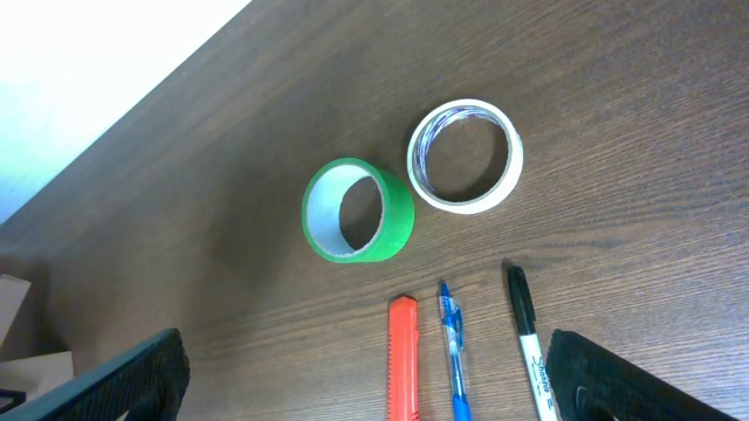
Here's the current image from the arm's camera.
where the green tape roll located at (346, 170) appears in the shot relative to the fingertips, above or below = Above.
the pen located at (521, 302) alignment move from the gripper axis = Right by 11.1 centimeters and down by 11.0 centimeters.
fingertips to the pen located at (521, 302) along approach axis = 15.8 centimeters.
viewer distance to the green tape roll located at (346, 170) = 34.0 centimeters.
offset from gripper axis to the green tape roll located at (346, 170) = Left by 2.3 centimeters and down by 3.8 centimeters.
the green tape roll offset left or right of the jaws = Left by 2.3 centimeters.
